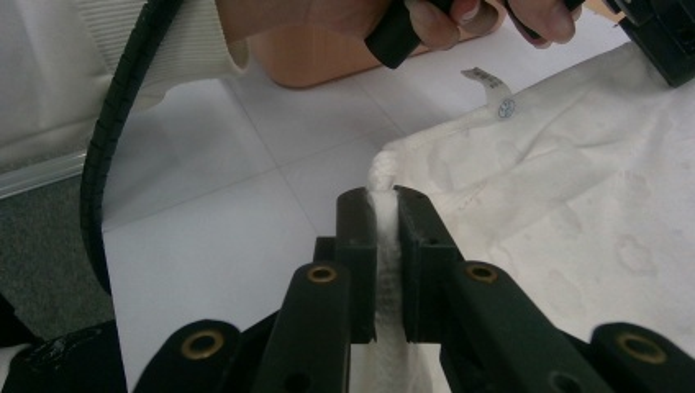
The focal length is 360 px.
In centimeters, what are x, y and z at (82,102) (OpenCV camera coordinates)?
(-12.8, -4.5, 17.1)

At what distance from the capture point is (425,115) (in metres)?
0.271

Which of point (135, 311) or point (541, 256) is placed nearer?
point (135, 311)

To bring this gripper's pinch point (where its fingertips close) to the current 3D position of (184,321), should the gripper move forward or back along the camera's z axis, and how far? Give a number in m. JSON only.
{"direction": "forward", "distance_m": 0.061}

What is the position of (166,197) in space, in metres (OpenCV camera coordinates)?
(-0.110, 0.001, 0.217)

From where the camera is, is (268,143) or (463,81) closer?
(268,143)

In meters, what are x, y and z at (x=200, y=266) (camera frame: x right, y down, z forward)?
(-0.078, 0.038, 0.191)

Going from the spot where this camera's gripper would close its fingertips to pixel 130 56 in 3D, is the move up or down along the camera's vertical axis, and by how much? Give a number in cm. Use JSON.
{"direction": "up", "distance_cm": 6.4}

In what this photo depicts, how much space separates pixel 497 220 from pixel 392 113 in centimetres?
11.4

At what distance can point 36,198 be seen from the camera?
0.975 metres

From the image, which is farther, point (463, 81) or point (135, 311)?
point (463, 81)

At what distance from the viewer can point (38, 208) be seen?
3.142 ft

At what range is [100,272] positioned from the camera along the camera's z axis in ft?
0.649

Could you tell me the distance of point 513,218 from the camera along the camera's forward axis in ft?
0.671

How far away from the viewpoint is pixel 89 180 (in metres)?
0.180

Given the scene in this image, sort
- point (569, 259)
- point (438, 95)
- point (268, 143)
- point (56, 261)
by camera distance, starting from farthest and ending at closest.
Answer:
point (56, 261) → point (438, 95) → point (268, 143) → point (569, 259)

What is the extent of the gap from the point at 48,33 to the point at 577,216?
0.279 m

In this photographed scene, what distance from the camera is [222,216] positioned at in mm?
210

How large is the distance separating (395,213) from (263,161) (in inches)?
6.26

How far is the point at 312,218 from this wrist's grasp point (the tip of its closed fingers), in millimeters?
104

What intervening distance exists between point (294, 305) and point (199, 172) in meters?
0.192

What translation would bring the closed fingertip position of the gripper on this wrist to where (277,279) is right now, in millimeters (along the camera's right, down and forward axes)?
(-45, 38, 76)

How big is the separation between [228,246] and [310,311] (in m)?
0.151

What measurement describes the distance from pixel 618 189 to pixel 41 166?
4.377ft

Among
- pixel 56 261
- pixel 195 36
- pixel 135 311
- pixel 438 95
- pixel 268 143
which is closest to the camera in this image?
pixel 195 36

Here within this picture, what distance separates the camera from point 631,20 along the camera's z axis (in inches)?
6.32

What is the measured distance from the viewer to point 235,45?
0.183 m
